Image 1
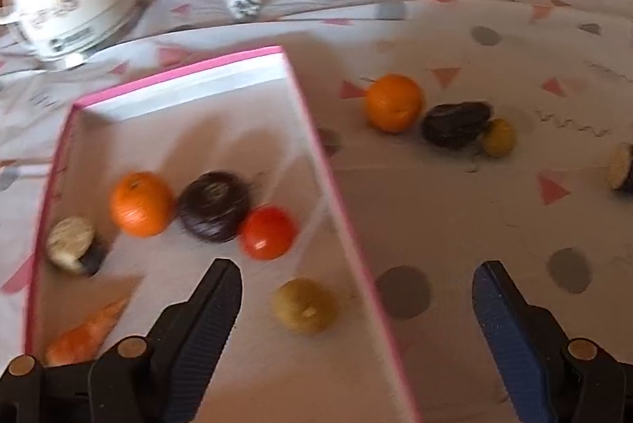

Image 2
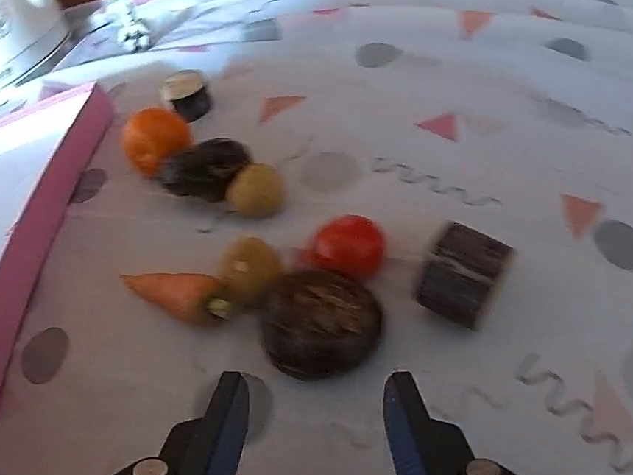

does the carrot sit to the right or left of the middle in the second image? Left.
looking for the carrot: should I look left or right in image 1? Left.
